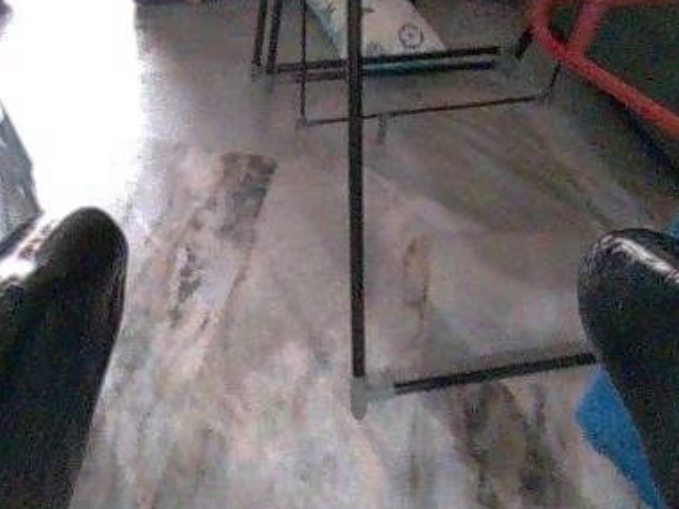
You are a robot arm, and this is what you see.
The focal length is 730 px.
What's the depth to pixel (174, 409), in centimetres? Approximately 92.6 cm.
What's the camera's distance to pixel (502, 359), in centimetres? Approximately 103.1 cm.
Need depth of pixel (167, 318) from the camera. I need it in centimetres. Approximately 101.7 cm.
